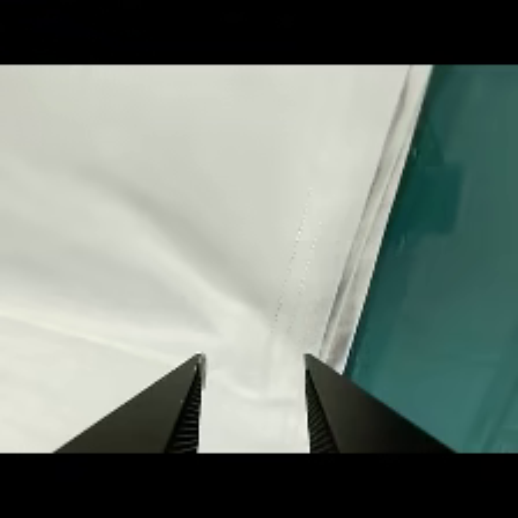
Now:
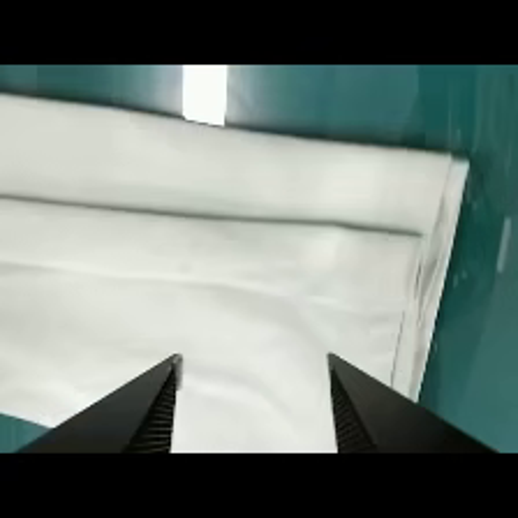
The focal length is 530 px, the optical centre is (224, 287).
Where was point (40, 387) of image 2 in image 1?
out of view
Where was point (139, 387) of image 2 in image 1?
on the gripper
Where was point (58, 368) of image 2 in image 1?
out of view
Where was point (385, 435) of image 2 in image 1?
on the gripper
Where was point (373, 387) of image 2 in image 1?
on the gripper
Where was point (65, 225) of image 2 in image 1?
out of view
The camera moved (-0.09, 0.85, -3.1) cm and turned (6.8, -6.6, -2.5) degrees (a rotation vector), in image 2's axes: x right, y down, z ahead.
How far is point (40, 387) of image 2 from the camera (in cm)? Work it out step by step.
In image 1: out of view, so can't triangulate
Estimated depth ≈ 31.5 cm
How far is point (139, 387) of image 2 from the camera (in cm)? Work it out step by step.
In image 1: it moves with the camera, so can't triangulate
Estimated depth ≈ 14.0 cm
